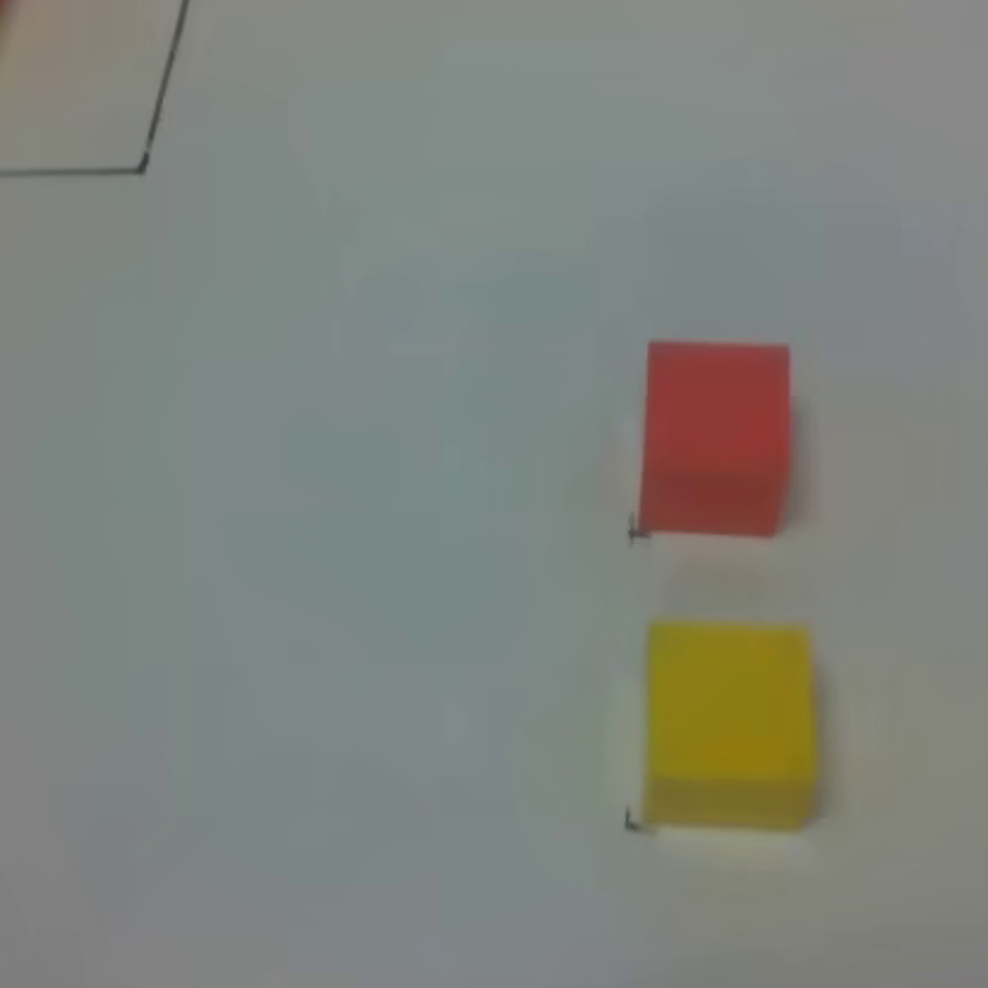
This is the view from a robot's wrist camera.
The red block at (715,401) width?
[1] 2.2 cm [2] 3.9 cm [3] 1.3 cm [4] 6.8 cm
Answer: 2
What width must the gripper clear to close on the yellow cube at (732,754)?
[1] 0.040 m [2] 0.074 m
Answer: 1
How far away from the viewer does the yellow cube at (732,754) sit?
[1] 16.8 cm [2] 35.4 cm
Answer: 2
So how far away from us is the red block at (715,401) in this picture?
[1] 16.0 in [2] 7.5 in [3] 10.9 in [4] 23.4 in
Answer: 1
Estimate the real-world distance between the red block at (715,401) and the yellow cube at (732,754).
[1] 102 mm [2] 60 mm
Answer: 1
